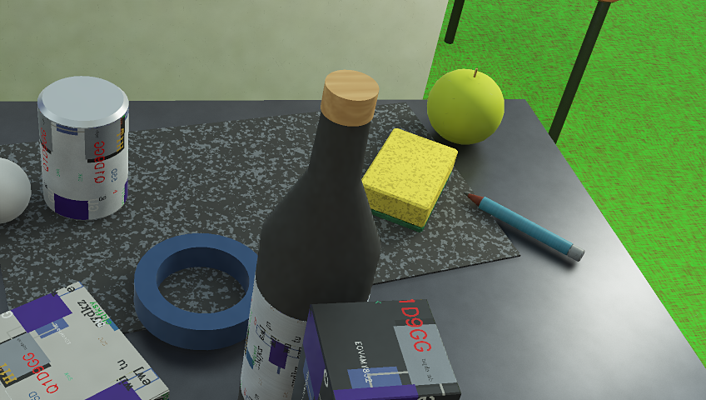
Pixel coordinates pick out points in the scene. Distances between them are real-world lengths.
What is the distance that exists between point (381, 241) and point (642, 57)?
2.154 meters

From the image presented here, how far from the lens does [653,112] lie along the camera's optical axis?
8.249ft

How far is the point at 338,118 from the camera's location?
486mm

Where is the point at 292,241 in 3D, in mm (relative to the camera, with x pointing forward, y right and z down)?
(530, -36, 24)

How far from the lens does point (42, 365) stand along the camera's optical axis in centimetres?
64.3

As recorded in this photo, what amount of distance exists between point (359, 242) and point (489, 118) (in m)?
0.448

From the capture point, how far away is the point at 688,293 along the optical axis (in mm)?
1951

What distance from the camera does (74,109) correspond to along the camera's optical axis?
740mm

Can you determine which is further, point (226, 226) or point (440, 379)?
point (226, 226)

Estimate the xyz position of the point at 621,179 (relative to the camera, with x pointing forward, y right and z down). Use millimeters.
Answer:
(2239, 671, -51)

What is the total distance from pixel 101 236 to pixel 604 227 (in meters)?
0.499

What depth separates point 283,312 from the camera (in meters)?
0.556

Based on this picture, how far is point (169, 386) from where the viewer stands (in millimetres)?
683

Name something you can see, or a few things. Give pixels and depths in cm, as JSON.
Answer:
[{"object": "bottle", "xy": [314, 241], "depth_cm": 52.5}, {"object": "sponge", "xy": [408, 178], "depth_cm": 87.4}, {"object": "can", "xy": [84, 147], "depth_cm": 74.3}]

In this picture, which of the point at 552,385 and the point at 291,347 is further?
the point at 552,385

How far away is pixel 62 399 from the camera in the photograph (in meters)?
0.624

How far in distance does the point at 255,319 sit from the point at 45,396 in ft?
0.544

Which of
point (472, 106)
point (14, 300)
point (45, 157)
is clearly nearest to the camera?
point (14, 300)
